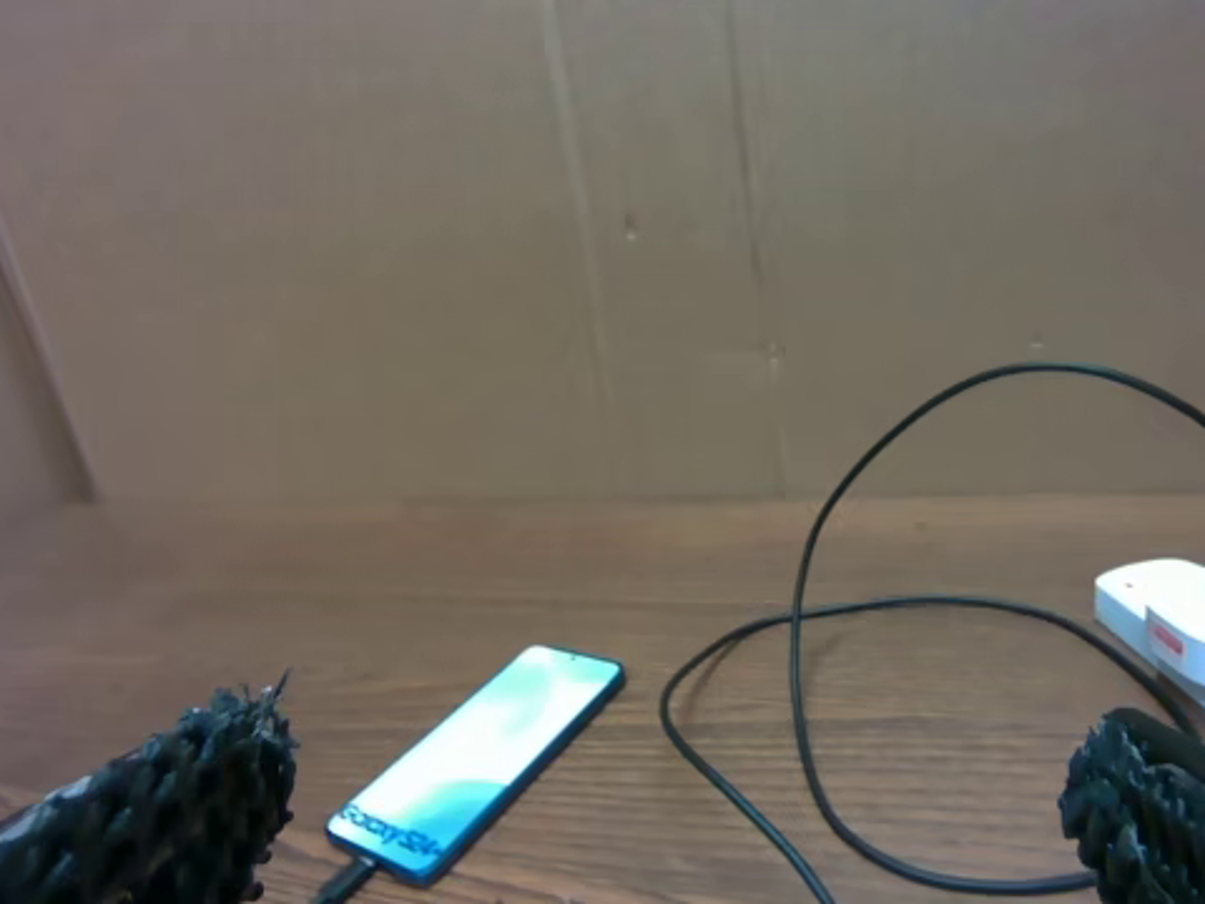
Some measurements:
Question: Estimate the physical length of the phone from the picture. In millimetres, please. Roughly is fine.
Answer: ~154mm

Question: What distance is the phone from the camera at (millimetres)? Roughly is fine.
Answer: ~379mm

